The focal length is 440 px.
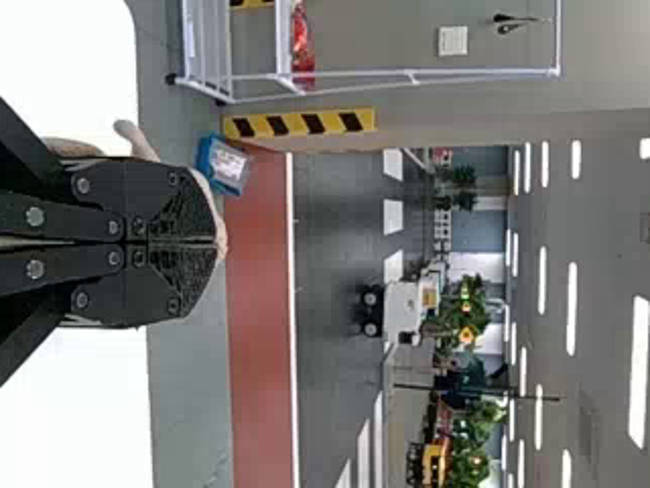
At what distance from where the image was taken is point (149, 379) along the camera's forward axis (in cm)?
180.9

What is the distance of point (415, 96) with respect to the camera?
1977mm

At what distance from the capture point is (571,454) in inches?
220.89

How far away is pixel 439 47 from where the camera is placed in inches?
75.77

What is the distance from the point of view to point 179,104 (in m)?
1.98

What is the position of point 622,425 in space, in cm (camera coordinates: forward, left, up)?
(386.5, -279.0, -171.0)

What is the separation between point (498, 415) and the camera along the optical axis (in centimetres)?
1256.8

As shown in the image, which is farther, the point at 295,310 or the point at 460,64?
the point at 295,310

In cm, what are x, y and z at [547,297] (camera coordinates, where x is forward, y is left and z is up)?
(756.9, -400.1, -97.0)

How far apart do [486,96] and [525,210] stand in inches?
365.52

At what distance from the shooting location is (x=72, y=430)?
526 millimetres

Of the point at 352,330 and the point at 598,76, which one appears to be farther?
the point at 352,330

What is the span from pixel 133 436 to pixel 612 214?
15.959 ft

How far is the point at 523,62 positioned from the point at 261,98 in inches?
47.99

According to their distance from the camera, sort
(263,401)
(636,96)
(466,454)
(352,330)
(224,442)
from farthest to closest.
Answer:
(466,454) → (352,330) → (263,401) → (224,442) → (636,96)

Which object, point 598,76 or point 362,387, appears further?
point 362,387

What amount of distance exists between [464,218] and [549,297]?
7.18 m

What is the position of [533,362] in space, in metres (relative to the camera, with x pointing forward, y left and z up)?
(8.939, -4.412, -2.521)

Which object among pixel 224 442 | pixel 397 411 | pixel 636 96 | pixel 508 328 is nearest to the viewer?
pixel 636 96

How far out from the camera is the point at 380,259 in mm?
6487

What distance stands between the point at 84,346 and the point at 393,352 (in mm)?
7004

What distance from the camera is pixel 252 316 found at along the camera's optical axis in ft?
8.74

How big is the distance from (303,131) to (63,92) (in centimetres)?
174.7
